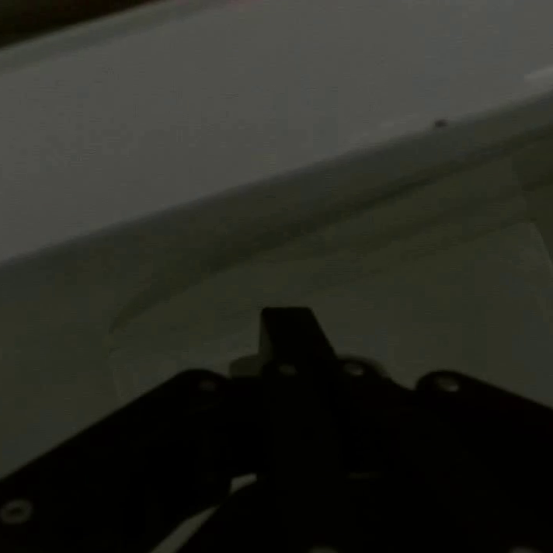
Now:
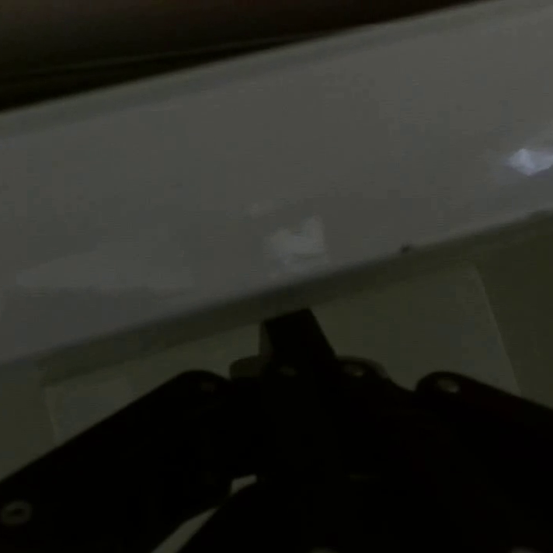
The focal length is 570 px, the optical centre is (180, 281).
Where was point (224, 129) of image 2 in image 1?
[273, 31]
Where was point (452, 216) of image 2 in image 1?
[484, 95]
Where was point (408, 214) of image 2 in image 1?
[443, 96]
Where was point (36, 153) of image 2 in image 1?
[112, 61]
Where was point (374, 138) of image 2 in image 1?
[409, 30]
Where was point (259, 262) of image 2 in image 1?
[309, 144]
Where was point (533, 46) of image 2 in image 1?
out of view
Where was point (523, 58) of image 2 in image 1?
out of view
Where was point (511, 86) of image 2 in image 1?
out of view
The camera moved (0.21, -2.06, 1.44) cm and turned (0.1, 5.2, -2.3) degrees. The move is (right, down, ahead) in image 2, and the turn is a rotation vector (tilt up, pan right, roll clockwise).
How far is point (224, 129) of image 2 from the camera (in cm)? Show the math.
Same point in image 1: (273, 31)
Lens distortion: small
Without the rotation = (273, 31) rotated by (-0.1, -5.2, 2.3) degrees = (230, 38)
Shift in y = 38 - 129 = -91 px
Pixels from centre = 38 - 281 = -243 px
Depth = (focal length × move down - pixels from centre × move ahead) / shift = (570 × (-2.06) - (-243) × 1.44) / (-91) = (-1174.2 - (-349.92)) / (-91) = -824.28 / (-91) = 9.1 cm
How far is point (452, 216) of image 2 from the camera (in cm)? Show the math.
Same point in image 1: (484, 95)
Lens distortion: small
Without the rotation = (484, 95) rotated by (-0.1, -5.2, 2.3) degrees = (427, 115)
Shift in y = 115 - 216 = -101 px
Pixels from centre = 115 - 281 = -166 px
Depth = (focal length × move down - pixels from centre × move ahead) / shift = (570 × (-2.06) - (-166) × 1.44) / (-101) = (-1174.2 - (-239.04)) / (-101) = -935.16 / (-101) = 9.3 cm
